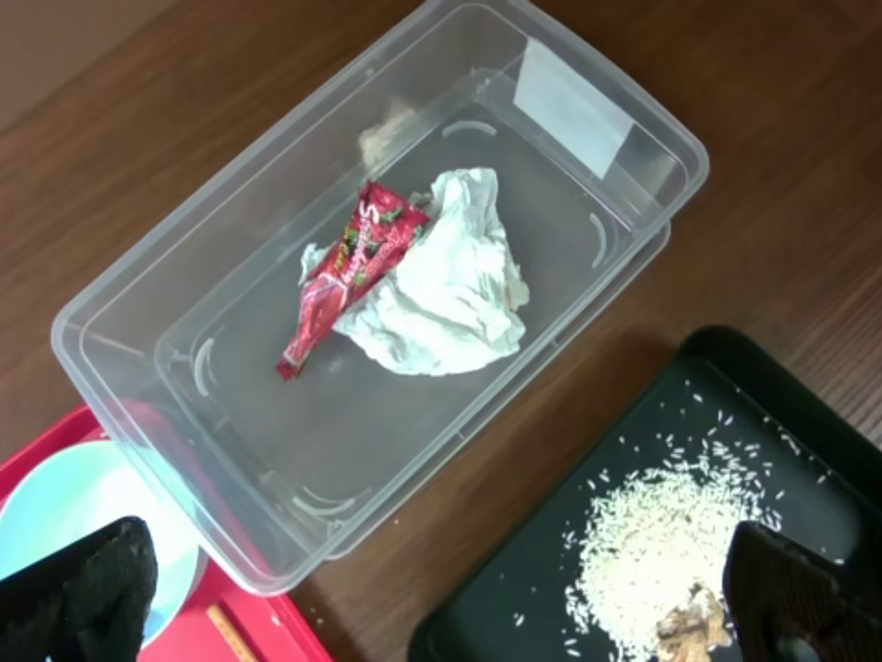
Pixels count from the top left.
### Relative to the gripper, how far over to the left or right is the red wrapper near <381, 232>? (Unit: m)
0.039 meters left.

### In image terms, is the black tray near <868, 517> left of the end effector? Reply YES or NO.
NO.

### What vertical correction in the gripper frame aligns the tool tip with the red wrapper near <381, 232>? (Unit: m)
0.030 meters down.

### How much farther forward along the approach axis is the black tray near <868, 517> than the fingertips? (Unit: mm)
212 millimeters.

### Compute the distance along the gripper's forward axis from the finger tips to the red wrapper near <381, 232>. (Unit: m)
0.299 meters.

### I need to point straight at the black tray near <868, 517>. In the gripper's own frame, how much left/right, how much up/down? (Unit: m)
0.261 meters right, then 0.184 meters down.

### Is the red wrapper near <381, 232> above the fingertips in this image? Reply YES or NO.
YES.

